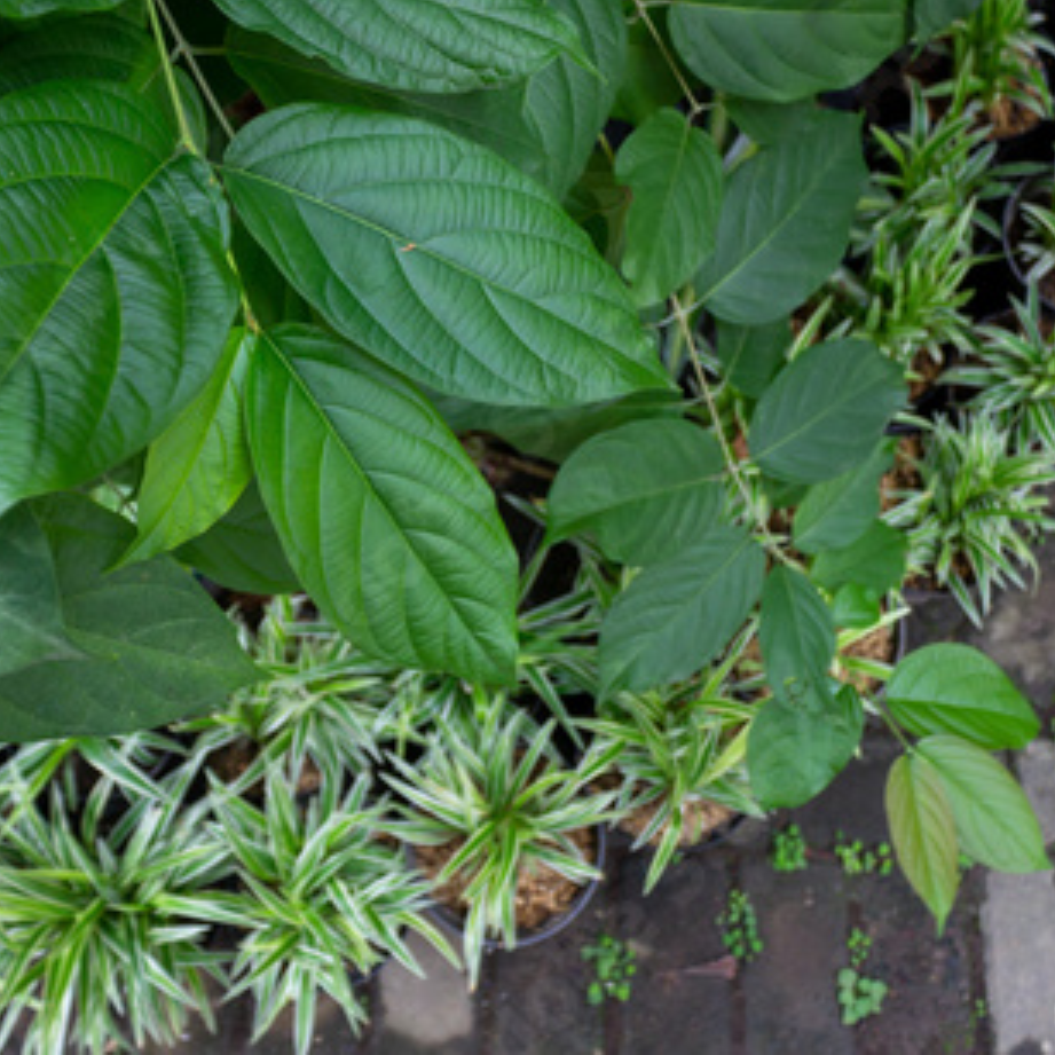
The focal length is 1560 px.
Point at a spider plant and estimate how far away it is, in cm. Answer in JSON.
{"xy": [500, 812], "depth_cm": 123.5}
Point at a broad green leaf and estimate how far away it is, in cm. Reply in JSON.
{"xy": [67, 695], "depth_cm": 66.6}
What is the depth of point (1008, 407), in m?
1.402
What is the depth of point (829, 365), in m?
0.871
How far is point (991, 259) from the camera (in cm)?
144.5
